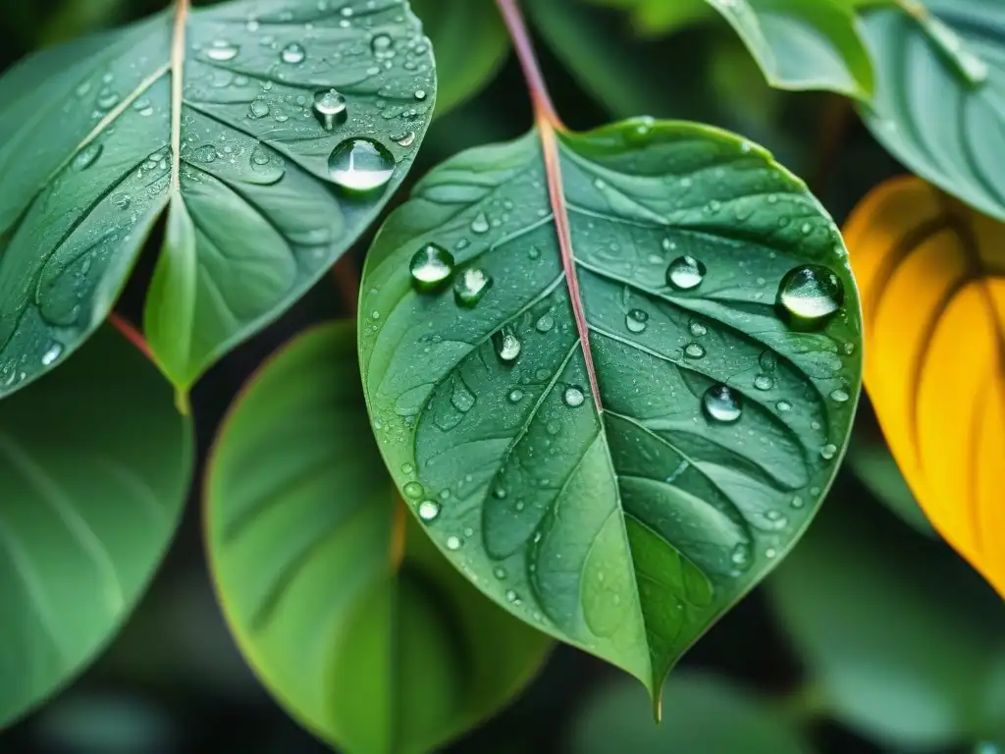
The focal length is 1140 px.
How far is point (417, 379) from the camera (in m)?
0.14
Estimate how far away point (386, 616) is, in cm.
18.4
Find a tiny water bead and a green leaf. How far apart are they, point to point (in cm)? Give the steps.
Tiny water bead: pixel (810, 295), depth ≈ 13.9 cm
Green leaf: pixel (650, 365), depth ≈ 13.9 cm
Difference across the image ≈ 2.1 cm
Depth difference = 13.9 - 13.9 = 0.0 cm
Total distance = √(difference across the image² + depth difference²) = √(2.1² + 0.0²) = 2.1 cm
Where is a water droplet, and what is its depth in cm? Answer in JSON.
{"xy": [361, 165], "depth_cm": 13.2}
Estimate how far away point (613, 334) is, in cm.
14.2
